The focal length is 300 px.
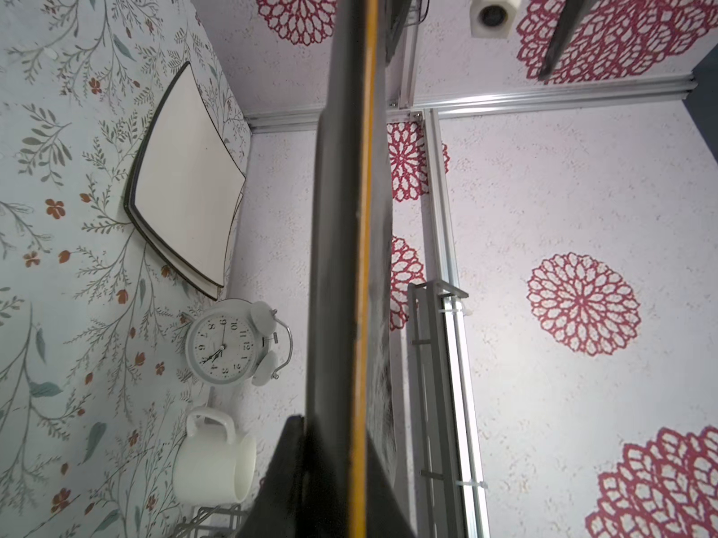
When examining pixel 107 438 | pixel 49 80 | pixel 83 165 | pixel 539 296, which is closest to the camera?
pixel 49 80

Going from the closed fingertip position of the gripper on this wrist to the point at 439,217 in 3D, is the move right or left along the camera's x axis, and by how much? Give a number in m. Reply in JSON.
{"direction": "right", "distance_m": 0.162}

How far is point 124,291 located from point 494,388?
551 mm

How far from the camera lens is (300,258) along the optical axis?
624 millimetres

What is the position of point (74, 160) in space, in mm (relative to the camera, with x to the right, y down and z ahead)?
(-264, -94, 250)

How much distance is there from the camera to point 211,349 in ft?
1.335

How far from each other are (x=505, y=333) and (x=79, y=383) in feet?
1.947

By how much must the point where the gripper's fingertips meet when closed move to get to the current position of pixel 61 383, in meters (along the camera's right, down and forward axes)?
(-0.251, 0.045, 0.142)

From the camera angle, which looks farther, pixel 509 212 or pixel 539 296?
pixel 509 212

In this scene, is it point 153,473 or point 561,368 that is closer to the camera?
point 153,473

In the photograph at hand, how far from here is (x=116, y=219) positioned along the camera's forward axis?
0.970ft

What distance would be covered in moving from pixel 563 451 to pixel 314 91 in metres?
0.777

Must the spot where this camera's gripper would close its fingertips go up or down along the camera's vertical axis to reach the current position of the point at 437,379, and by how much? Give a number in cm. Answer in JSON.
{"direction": "down", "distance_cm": 8.5}

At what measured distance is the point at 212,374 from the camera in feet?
1.337

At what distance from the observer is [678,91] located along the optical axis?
70.7 centimetres

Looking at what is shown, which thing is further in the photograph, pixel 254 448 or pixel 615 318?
pixel 615 318

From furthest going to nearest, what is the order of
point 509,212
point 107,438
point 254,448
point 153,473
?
point 509,212
point 254,448
point 153,473
point 107,438

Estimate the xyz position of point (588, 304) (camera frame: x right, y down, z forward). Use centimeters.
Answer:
(39.0, 5.7, 56.8)

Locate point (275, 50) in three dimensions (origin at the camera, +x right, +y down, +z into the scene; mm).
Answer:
(-172, -415, 591)

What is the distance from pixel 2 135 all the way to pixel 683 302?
34.97 inches

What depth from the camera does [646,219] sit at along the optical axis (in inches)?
24.33

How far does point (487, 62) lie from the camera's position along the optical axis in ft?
2.112

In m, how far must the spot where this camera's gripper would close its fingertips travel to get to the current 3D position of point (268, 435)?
0.499

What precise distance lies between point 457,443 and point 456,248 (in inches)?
12.54

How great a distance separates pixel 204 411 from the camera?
1.311 feet

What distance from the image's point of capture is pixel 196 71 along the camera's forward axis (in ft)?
1.490

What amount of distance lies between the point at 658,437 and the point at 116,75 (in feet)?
2.762
